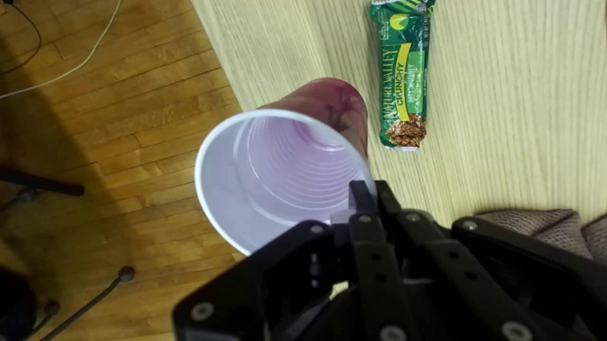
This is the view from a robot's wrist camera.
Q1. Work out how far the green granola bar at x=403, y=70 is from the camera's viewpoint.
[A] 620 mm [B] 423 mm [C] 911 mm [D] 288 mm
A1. [D] 288 mm

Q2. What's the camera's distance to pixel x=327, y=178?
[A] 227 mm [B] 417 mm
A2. [A] 227 mm

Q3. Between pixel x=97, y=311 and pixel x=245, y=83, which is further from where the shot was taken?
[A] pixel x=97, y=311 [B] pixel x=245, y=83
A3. [A] pixel x=97, y=311

